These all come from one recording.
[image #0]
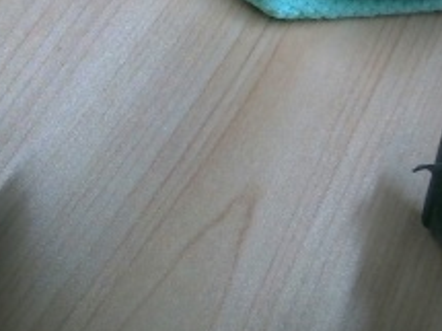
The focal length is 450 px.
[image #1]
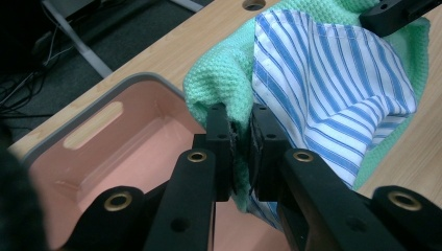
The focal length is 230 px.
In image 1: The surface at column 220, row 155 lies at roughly 8.1 centimetres from the camera.
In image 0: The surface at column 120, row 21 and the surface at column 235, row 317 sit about 7.6 centimetres from each other.
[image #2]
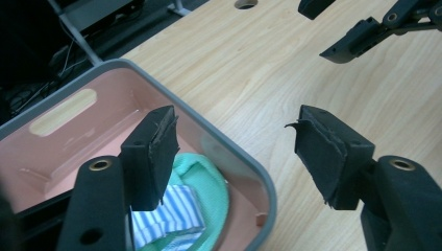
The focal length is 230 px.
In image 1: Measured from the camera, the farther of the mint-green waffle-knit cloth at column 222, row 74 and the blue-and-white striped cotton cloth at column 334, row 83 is the blue-and-white striped cotton cloth.
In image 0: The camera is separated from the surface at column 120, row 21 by 11.1 centimetres.
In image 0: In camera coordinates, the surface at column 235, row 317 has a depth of 9.0 centimetres.
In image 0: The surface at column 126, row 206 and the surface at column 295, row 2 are 6.6 centimetres apart.
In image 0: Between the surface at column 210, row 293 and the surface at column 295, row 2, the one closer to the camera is the surface at column 210, row 293.
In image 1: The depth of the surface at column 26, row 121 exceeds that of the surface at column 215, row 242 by 105.8 centimetres.
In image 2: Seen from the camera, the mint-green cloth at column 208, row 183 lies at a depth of 25.0 centimetres.
